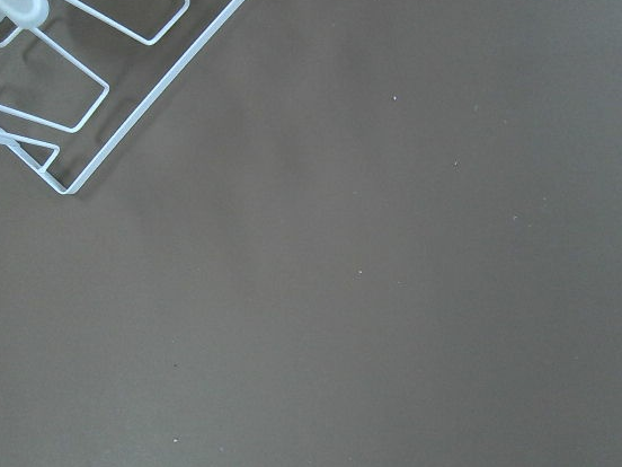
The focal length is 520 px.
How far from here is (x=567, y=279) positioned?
1.307ft

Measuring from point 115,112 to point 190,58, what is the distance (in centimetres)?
7.0

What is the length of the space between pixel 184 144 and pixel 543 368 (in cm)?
32.4

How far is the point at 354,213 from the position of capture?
39.8 cm

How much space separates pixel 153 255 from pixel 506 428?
30.6 cm

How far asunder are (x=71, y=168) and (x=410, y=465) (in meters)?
0.352

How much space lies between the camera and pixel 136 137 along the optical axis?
0.397 metres

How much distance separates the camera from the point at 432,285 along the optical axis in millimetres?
402

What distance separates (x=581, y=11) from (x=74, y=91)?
37.7 centimetres

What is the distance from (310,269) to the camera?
0.403m

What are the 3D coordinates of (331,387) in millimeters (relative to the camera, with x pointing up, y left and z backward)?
(-121, -16, -411)

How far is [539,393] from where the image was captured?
0.407 m

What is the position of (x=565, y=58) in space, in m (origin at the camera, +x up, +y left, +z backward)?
(0.127, -0.184, -0.384)

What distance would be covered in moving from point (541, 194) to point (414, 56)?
13.9 cm

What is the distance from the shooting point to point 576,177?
0.391 meters

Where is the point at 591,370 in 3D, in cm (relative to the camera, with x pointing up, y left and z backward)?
(-10.5, -21.4, -40.5)

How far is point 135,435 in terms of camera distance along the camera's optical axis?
1.374 ft

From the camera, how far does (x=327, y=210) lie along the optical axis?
0.398 meters
